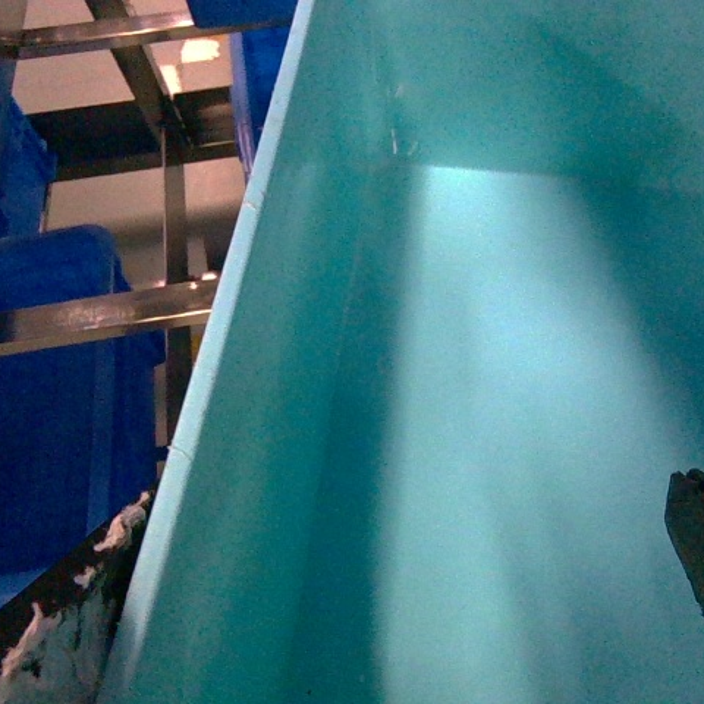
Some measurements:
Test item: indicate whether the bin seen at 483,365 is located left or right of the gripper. right
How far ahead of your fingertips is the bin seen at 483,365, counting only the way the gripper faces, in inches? 4 in
